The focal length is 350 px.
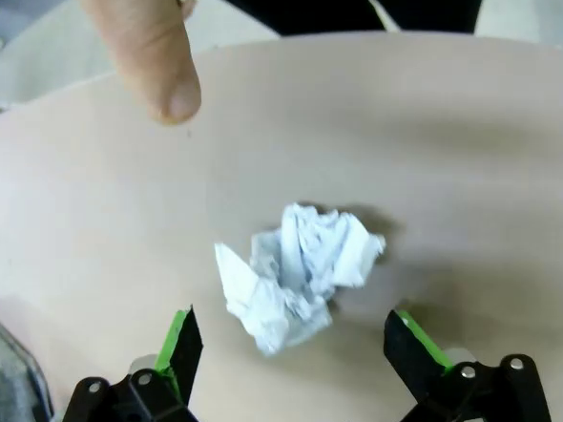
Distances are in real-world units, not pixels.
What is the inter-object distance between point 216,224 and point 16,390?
0.329 meters

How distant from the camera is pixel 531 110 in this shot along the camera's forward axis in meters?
0.109

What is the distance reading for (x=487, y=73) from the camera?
11.6cm

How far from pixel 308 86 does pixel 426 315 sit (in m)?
0.111

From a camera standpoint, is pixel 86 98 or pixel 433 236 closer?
pixel 433 236

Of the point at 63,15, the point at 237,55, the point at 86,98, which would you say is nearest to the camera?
the point at 237,55

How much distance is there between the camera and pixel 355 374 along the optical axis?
14.5cm

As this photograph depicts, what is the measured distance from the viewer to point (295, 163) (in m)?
0.154

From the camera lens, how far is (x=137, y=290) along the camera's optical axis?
0.669ft

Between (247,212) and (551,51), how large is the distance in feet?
0.516

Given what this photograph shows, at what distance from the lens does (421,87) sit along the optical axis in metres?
0.128

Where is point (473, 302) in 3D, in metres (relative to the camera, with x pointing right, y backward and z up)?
(0.077, -0.122, -0.036)

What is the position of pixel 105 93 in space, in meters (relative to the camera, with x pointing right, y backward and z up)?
(-0.123, -0.214, 0.083)

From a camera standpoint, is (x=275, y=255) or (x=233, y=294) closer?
(x=233, y=294)

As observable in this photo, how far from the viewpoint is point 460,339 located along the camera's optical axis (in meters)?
0.124

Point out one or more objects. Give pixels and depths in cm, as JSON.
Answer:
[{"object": "white crumpled paper wad", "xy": [299, 271], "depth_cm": 13.3}]

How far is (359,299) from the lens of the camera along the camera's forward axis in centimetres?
14.3

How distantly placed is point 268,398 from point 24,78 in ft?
9.363
